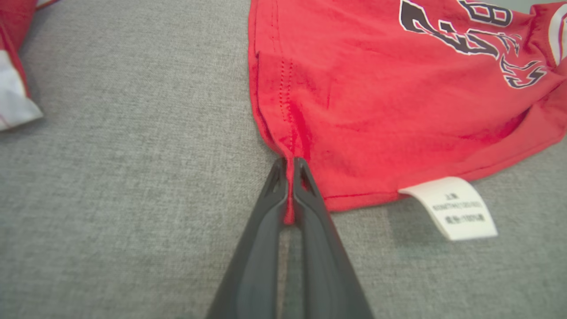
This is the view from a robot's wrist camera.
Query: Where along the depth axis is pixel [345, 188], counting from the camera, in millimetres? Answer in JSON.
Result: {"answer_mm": 98}
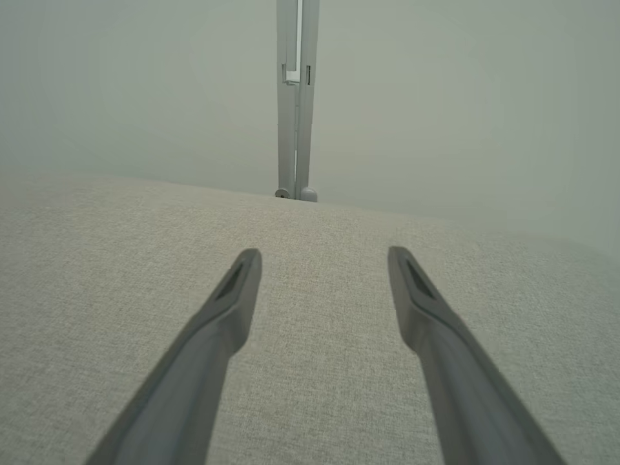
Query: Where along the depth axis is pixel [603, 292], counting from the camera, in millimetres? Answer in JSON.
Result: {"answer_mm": 315}
